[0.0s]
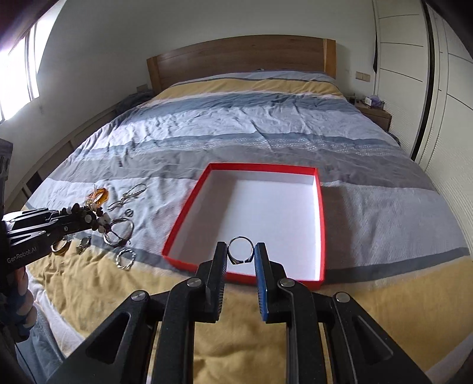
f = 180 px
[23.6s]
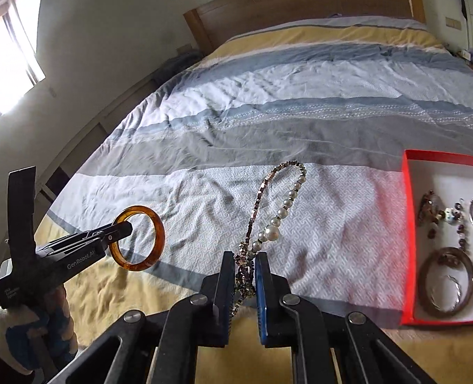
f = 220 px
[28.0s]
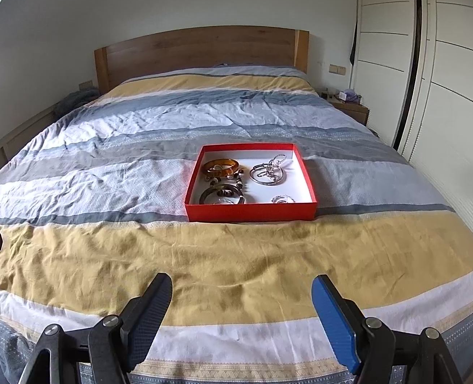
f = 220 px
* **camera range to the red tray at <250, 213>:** 33 centimeters
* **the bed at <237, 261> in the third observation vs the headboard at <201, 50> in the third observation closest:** the bed
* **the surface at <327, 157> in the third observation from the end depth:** 40 centimeters
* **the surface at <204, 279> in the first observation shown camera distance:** 8 centimeters
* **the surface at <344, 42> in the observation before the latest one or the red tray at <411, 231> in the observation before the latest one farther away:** the surface at <344, 42> in the observation before the latest one
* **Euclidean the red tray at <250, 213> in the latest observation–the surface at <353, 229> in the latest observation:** 17 centimeters
